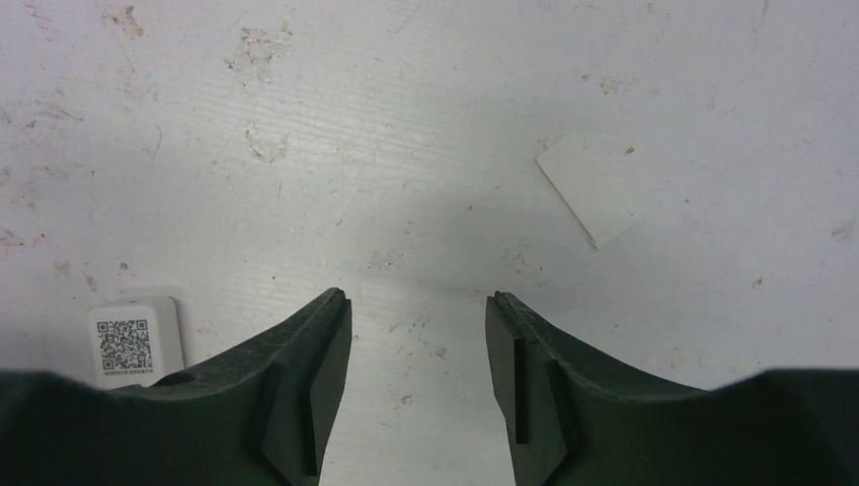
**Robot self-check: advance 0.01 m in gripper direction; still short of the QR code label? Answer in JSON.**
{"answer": true}

